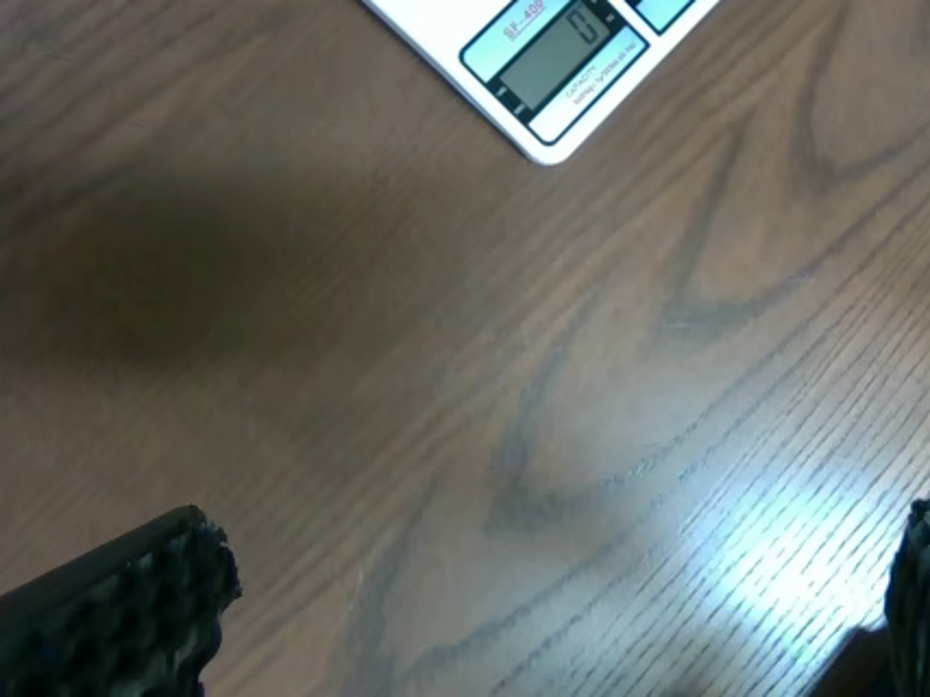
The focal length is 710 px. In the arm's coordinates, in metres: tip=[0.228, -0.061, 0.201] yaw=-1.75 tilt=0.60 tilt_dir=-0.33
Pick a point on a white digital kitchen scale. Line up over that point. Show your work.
White digital kitchen scale: at (545, 1)
Where the gripper would land: (516, 450)
Offset right in the image ≈ 0.009 m
Offset up in the image ≈ 0.192 m
Image right, in the arm's axes = (cos(yaw), sin(yaw)) = (cos(-1.75), sin(-1.75)) = (-0.178, -0.984)
Image up, in the arm's axes = (-sin(yaw), cos(yaw)) = (0.984, -0.178)
Move = offset right × image right + offset up × image up = 0.009 × (-0.178, -0.984) + 0.192 × (0.984, -0.178) = (0.187, -0.043) m
New position = tip + move = (0.228, -0.061) + (0.187, -0.043) = (0.415, -0.104) m
Distance to move = √(0.187² + (-0.043)²) = 0.192 m
Lined up already (within 0.02 m)? 0.192 ≥ 0.02, so no
